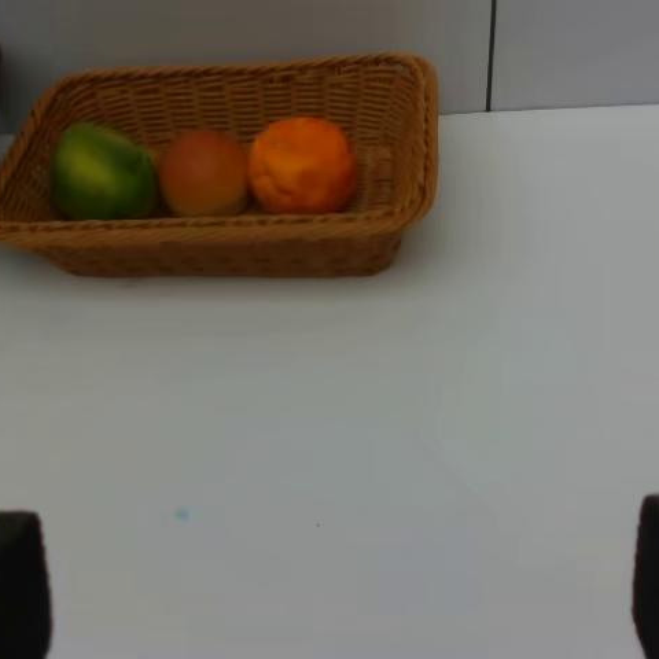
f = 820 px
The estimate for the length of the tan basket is 0.30 metres.
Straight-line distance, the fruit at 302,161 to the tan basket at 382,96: 0.13 metres.
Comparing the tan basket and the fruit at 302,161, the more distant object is the tan basket.
